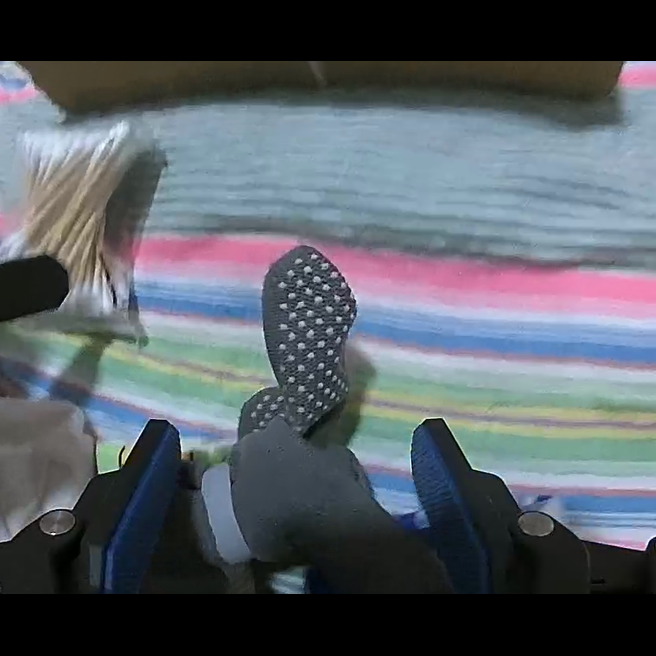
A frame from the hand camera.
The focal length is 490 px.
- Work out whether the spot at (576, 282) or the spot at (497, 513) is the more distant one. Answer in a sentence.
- The spot at (576, 282) is the more distant one.
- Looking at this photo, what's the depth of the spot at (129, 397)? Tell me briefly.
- Estimated at 16.2 cm.
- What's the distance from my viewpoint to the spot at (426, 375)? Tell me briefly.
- 14.2 cm, roughly.
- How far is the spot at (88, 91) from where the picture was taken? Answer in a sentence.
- The spot at (88, 91) sits about 18.6 cm away.
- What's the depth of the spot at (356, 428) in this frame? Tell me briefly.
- Around 14.4 cm.
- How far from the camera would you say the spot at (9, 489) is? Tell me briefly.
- 13.2 cm, roughly.
